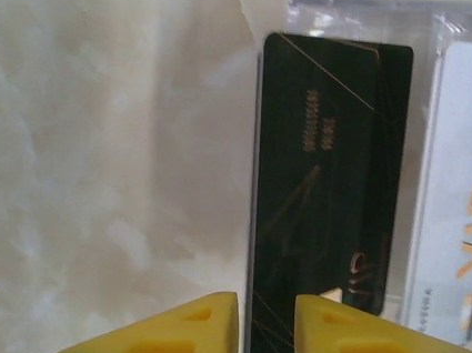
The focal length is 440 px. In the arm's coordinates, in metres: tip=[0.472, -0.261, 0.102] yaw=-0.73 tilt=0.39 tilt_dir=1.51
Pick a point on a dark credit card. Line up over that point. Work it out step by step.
Dark credit card: at (332, 185)
Spot straight below the gripper: (278, 293)
Error right in the picture ≈ 0.011 m
Error up in the picture ≈ 0.023 m
Picture right, in the arm's axes = (cos(yaw), sin(yaw)) = (cos(-0.73), sin(-0.73)) = (0.745, -0.667)
Picture up, in the arm's axes = (-sin(yaw), cos(yaw)) = (0.667, 0.745)
Move = error right · picture right + error up · picture up = 0.011 · (0.745, -0.667) + 0.023 · (0.667, 0.745) = (0.024, 0.010) m
Target = tip + move = (0.472, -0.261) + (0.024, 0.010) = (0.496, -0.251) m
Length of the move = √(0.024² + 0.010²) = 0.026 m
Already lined up (within 0.02 m)? 0.026 ≥ 0.02, so no
